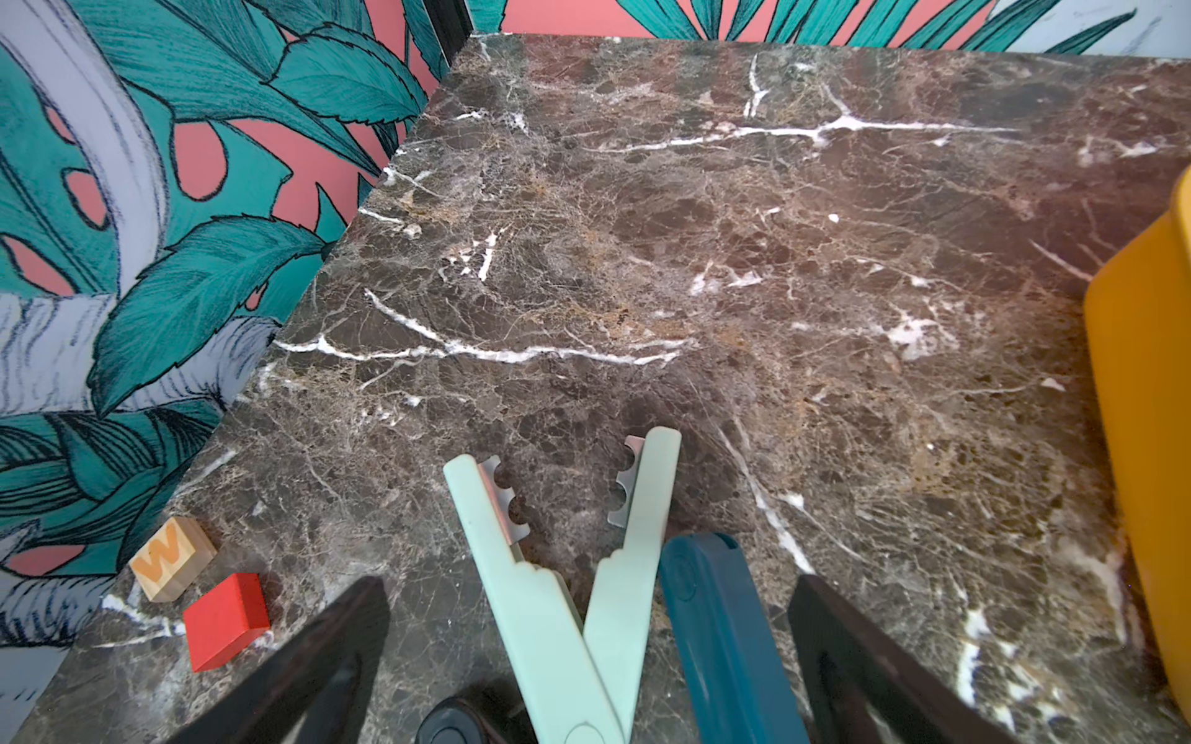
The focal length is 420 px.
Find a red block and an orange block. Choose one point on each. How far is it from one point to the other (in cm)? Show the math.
Red block: pixel (224, 617), depth ≈ 20.9 cm
Orange block: pixel (172, 558), depth ≈ 22.6 cm
Offset in the image plane ≈ 4.8 cm
Depth offset = 22.6 - 20.9 = 1.7 cm
Total distance = sqrt(offset in the image plane^2 + depth offset^2) = sqrt(4.8^2 + 1.7^2) = 5.1 cm
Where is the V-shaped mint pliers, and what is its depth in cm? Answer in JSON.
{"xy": [559, 597], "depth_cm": 18.0}
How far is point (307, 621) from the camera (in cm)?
21.7
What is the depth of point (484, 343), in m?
0.27
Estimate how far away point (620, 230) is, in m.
0.29
